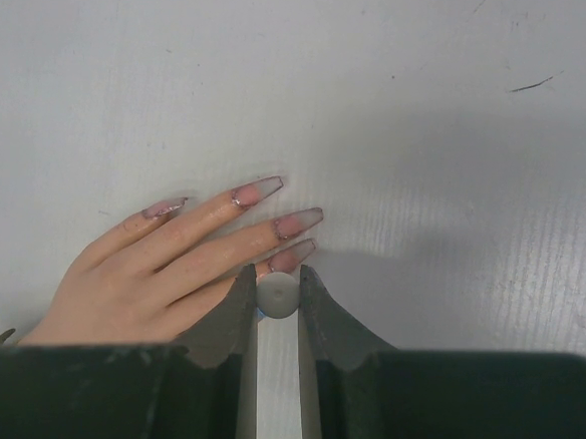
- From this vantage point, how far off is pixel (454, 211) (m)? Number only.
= 0.162
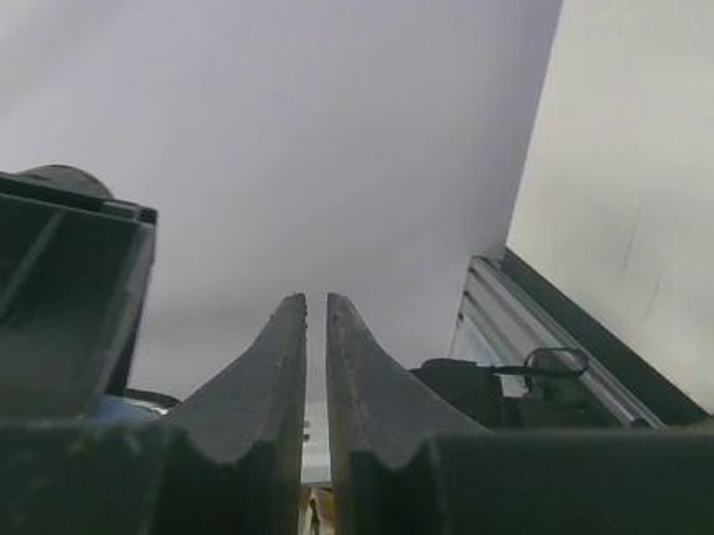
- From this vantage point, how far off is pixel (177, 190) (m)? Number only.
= 0.685
